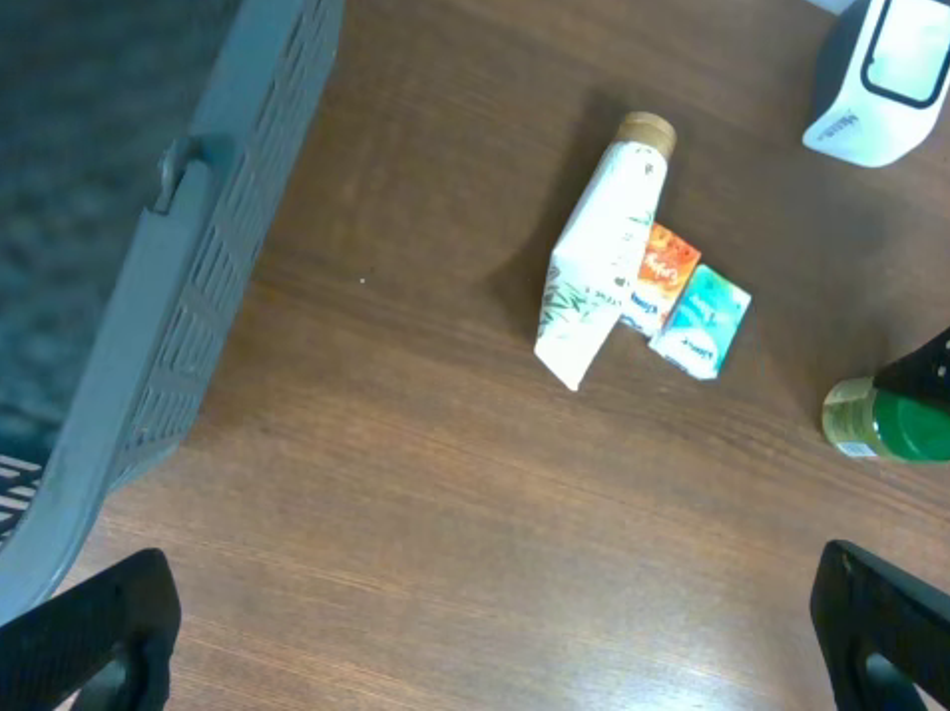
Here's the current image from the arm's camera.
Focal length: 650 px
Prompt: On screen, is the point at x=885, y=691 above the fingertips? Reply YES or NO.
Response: NO.

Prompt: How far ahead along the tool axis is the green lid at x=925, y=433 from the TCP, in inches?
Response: 11.7 in.

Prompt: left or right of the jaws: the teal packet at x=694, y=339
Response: Right.

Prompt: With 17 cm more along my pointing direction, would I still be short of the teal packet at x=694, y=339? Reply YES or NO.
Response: YES.

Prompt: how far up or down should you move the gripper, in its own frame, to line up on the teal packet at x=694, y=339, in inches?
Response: 5.2 in down.

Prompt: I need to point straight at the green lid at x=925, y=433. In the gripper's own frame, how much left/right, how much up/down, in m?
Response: 0.288 m to the right, 0.168 m down.

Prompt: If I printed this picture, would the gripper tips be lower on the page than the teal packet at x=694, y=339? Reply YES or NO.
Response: YES.

